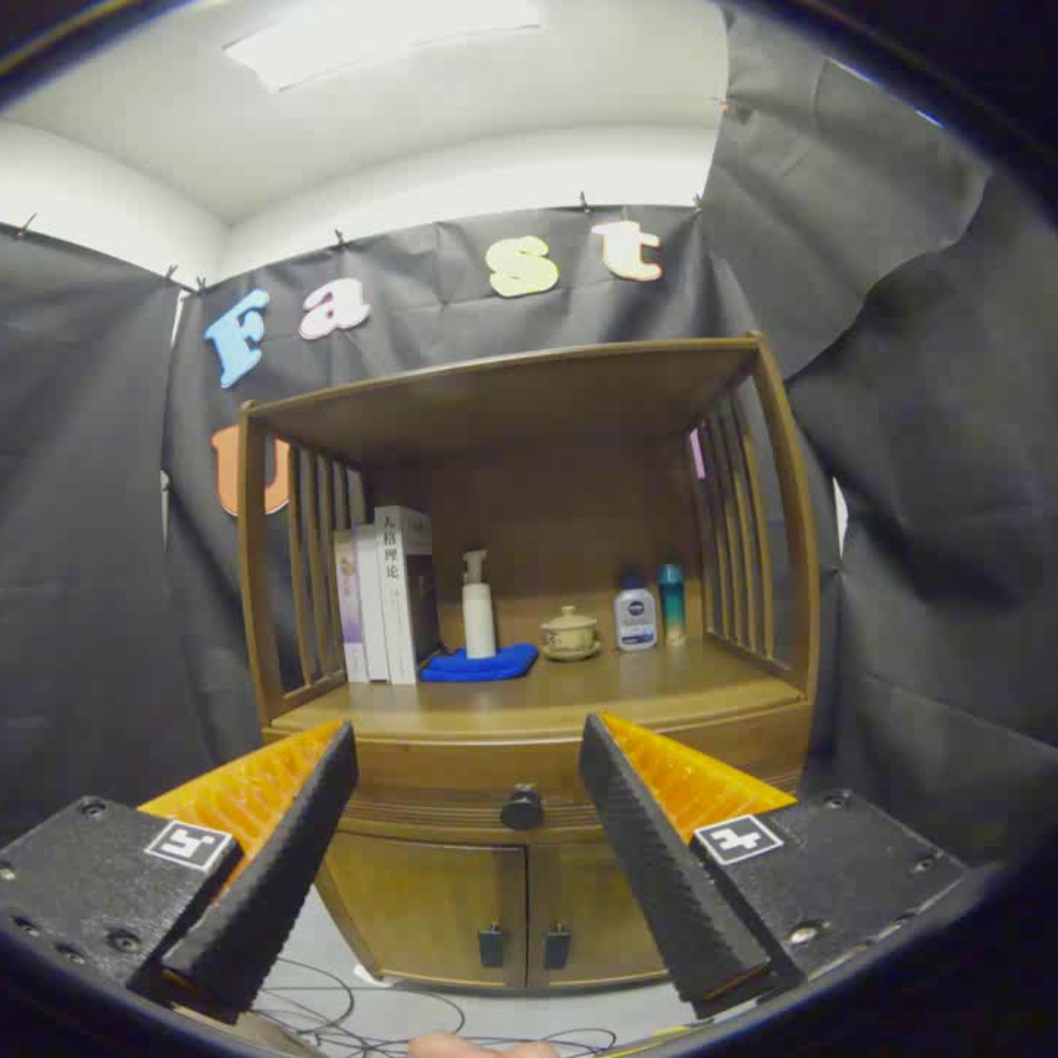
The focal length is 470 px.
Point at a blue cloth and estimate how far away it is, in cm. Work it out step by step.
Position in the image: (451, 666)
Edge pixels: (423, 672), (535, 659)
Span in the image = sqrt((535 - 423)**2 + (672 - 659)**2) = 113 px
Physical span ~ 15.6 cm
Depth = focal length * physical span / span in the image = 470 * 15.6 / 113 = 64.9 cm
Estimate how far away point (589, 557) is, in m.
0.717
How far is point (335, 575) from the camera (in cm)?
63.6
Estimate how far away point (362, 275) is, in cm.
118.0
